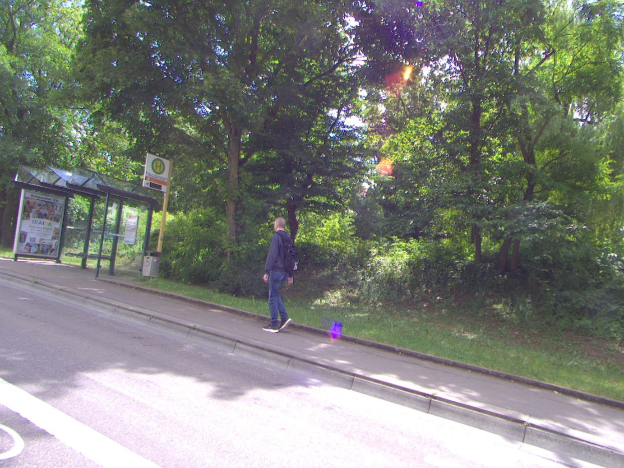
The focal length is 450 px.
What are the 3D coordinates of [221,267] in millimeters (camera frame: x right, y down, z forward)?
(-2989, 1107, 15053)

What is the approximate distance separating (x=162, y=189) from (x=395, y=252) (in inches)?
334

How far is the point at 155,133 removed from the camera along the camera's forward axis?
17564mm

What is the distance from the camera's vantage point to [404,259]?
1590 centimetres

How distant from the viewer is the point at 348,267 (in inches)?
600

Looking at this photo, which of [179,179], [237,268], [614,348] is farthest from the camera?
[179,179]

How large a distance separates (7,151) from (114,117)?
7060 millimetres

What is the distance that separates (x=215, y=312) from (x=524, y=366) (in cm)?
590

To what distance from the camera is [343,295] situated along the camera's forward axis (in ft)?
45.0

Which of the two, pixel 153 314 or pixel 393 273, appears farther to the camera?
pixel 393 273

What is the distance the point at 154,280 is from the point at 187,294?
251 centimetres

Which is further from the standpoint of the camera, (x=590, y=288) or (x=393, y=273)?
(x=393, y=273)

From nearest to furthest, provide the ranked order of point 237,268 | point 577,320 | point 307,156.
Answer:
point 577,320 < point 237,268 < point 307,156

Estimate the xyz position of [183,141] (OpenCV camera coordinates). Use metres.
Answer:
(-4.73, -3.25, 17.09)

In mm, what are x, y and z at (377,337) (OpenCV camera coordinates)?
(1190, 1788, 7831)

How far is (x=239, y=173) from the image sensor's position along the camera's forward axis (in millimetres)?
13006

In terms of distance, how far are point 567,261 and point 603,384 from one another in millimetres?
4971

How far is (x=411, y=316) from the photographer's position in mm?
11438

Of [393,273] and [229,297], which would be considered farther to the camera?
[393,273]

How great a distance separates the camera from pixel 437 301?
12.1 metres

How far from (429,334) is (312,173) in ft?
24.5

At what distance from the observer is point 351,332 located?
8081mm

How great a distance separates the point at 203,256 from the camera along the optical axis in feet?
54.5
